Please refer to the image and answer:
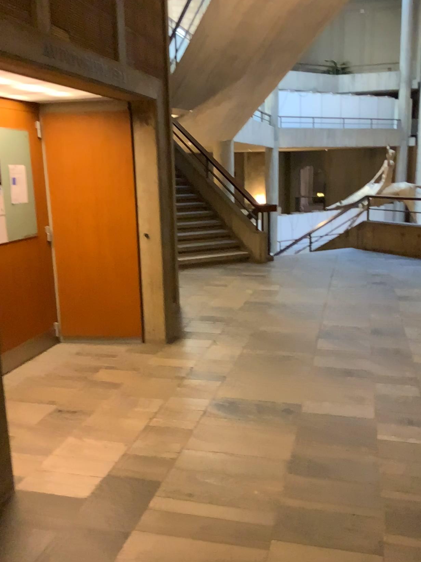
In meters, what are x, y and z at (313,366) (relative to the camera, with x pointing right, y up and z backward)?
(0.79, -0.65, -4.19)

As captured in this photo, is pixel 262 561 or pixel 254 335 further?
pixel 254 335

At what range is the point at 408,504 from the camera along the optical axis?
249 centimetres

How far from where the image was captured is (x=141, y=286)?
4.80 m

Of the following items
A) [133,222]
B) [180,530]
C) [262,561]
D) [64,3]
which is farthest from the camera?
[133,222]

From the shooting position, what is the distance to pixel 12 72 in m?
3.04

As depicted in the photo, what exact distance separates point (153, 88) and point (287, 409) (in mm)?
2738

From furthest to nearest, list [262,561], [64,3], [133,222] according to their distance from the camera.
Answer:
[133,222]
[64,3]
[262,561]

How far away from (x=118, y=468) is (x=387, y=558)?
4.47 feet

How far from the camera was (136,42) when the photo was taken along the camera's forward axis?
15.7 ft

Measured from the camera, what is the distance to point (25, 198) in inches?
176

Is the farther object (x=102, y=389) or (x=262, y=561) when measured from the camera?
(x=102, y=389)

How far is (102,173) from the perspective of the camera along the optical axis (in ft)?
15.2

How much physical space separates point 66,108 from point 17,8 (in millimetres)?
1376

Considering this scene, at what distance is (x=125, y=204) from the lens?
4.69 metres

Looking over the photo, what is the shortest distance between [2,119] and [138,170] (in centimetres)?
112

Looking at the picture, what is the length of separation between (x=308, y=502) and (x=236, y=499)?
1.09ft

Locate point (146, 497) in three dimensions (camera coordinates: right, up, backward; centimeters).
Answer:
(-30, -103, -260)

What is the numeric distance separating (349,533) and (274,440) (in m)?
0.83

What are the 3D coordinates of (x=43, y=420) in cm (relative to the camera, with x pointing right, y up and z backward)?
(-104, -86, -339)

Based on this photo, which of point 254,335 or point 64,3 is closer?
point 64,3

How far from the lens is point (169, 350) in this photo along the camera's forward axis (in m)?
4.63

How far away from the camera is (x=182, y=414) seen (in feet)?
11.3
